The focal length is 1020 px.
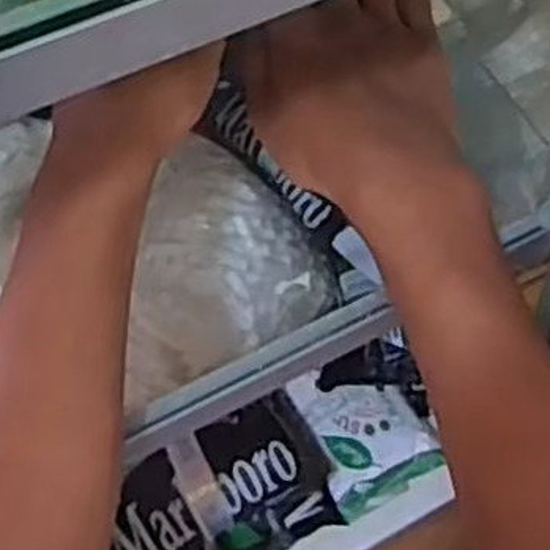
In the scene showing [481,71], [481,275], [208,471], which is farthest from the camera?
[481,71]

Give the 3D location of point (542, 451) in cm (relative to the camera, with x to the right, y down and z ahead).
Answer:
(9.6, 6.3, 36.4)

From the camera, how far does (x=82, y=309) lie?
0.38 meters

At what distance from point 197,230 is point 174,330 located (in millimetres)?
54

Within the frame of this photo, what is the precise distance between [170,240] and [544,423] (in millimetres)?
249

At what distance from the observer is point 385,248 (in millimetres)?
397

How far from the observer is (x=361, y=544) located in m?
0.59

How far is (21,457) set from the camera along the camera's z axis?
35.0cm

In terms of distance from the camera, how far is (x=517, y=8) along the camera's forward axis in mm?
670

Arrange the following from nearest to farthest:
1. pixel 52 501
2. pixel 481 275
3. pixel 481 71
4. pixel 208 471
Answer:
pixel 52 501 → pixel 481 275 → pixel 208 471 → pixel 481 71

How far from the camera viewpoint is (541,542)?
0.36 metres

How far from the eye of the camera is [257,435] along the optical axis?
0.56 meters

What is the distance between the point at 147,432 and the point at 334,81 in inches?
6.42

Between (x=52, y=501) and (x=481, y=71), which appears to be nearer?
(x=52, y=501)

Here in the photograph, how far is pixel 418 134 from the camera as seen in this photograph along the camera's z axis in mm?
409

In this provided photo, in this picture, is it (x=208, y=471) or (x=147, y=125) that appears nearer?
(x=147, y=125)

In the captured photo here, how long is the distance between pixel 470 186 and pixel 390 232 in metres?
0.04

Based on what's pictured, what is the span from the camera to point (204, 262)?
21.69 inches

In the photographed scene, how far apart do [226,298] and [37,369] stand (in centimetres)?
19.3

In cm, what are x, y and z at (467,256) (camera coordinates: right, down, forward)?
(7.4, -0.7, 39.1)

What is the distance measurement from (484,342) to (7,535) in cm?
17.5

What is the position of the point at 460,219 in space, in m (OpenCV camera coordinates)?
(0.073, -0.022, 0.396)

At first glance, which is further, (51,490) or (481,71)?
(481,71)
